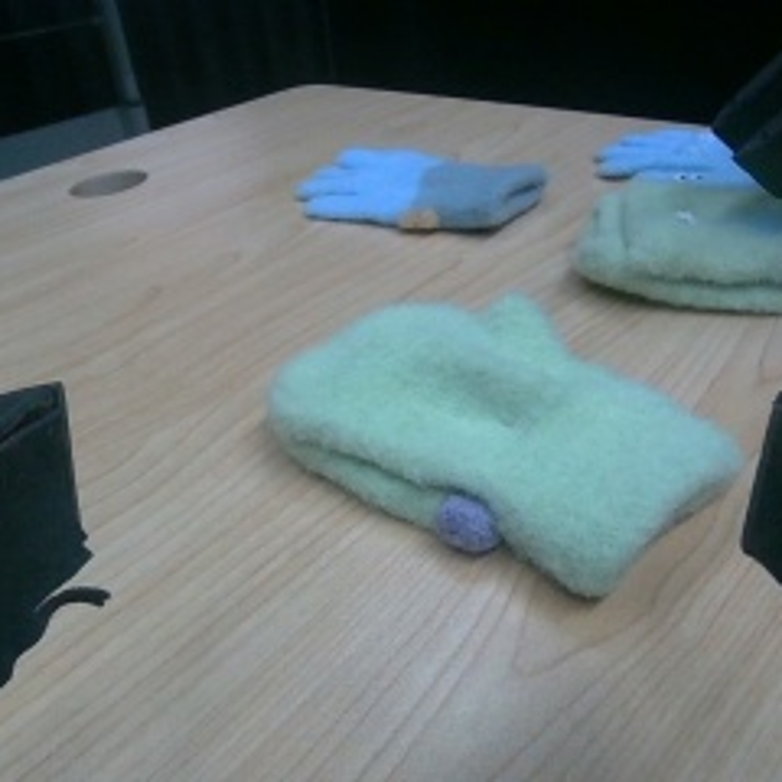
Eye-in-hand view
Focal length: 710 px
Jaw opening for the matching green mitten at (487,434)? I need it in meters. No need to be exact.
0.10 m
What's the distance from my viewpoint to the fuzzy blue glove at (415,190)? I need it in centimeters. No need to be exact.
35 cm
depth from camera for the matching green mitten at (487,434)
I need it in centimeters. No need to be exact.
18 cm
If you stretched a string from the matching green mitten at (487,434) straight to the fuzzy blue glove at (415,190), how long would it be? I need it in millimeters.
202 mm
